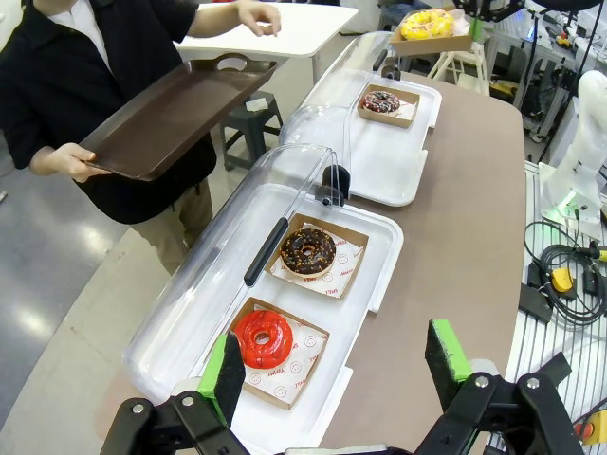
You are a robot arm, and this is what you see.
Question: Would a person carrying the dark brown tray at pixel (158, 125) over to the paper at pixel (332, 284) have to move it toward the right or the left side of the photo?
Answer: Right

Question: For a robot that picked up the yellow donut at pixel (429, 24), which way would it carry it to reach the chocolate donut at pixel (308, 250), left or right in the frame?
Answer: Left

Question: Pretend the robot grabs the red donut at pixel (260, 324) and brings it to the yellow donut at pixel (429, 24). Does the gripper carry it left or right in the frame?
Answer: Right

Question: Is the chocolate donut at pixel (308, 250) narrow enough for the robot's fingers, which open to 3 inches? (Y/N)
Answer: N

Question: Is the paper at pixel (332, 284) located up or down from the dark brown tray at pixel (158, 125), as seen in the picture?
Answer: Down

